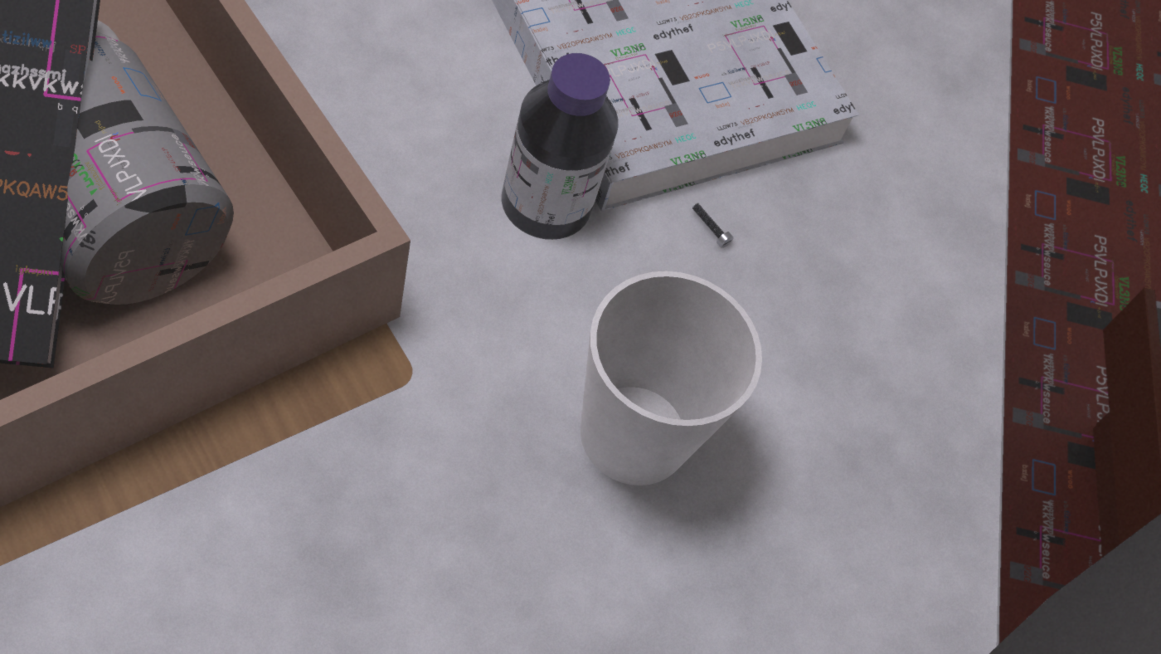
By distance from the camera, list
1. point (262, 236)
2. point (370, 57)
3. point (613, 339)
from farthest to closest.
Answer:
point (370, 57) → point (262, 236) → point (613, 339)

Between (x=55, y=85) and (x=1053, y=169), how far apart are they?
154.4 cm

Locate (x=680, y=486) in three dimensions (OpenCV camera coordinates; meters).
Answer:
(0.052, 0.083, 0.758)

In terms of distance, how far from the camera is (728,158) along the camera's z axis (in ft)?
2.789

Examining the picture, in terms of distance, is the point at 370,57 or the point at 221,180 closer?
the point at 221,180

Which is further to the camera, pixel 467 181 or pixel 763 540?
pixel 467 181

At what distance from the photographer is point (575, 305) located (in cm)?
80.1

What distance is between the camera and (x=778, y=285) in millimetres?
832

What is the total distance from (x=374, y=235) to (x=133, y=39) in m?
0.230

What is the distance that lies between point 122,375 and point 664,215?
326mm

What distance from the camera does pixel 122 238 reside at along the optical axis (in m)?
0.689

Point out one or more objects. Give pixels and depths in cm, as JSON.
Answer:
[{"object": "bottle", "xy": [561, 149], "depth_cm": 75.2}, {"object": "cup", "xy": [664, 372], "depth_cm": 76.3}]

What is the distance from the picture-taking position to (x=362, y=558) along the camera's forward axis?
2.325ft

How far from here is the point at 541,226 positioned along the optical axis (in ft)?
2.656

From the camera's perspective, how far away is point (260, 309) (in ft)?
2.238

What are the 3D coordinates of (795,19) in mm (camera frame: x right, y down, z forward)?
(132, -188, 898)

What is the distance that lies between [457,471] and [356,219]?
5.37 inches

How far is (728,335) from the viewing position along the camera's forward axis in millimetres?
715
